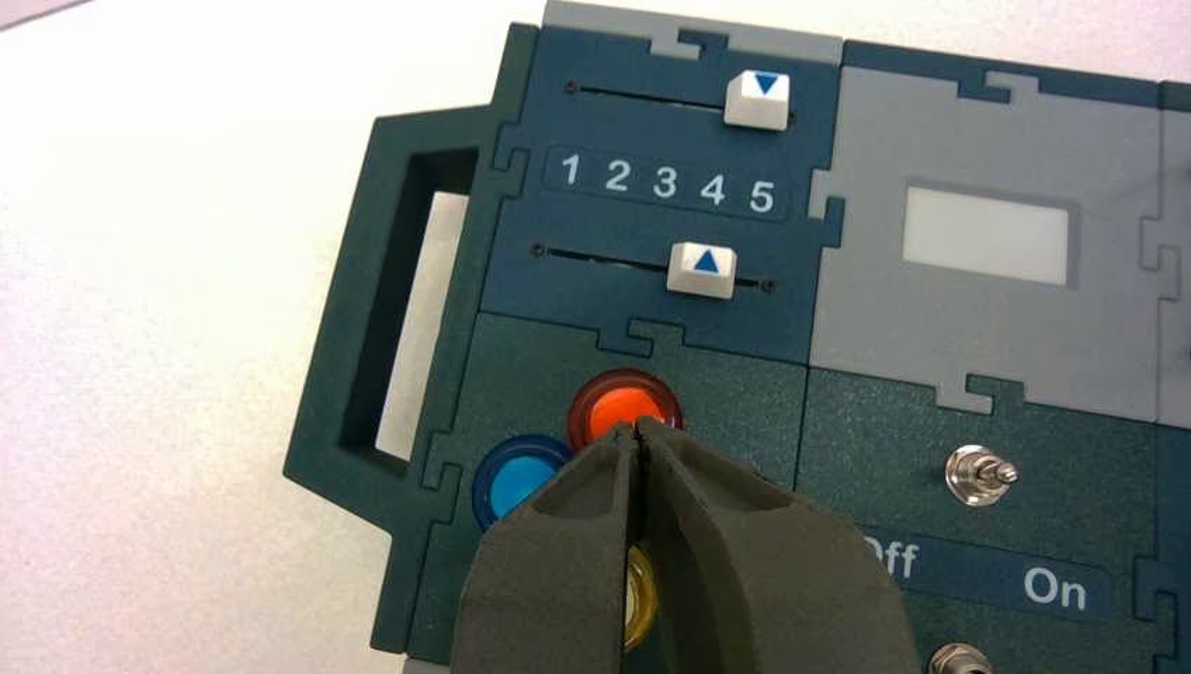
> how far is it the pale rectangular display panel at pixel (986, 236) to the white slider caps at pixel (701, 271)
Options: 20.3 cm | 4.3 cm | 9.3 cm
9.3 cm
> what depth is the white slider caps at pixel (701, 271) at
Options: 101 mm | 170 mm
170 mm
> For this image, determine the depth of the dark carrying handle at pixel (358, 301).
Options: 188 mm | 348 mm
188 mm
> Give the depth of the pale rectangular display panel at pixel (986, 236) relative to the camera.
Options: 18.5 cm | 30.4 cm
18.5 cm
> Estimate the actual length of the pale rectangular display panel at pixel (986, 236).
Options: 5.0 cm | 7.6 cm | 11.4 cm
5.0 cm
